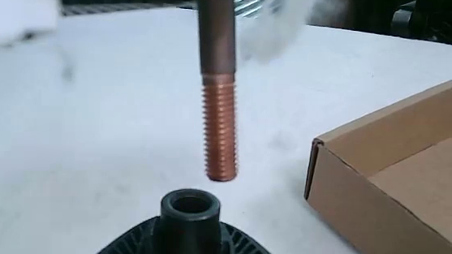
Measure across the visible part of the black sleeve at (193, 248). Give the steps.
Physical size: about 2.2 cm
Edges: (157, 248), (220, 248)
Size in the image = 220 - 157 = 63 px
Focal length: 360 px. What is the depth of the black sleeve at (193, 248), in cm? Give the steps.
Depth = focal length * physical size / size in the image = 360 * 2.2 / 63 = 12.6 cm
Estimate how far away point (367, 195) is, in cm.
16.9
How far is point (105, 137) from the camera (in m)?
0.271
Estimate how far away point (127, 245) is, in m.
0.114
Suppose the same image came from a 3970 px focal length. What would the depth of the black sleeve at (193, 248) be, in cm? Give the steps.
Depth = focal length * physical size / size in the image = 3970 * 2.2 / 63 = 138.6 cm
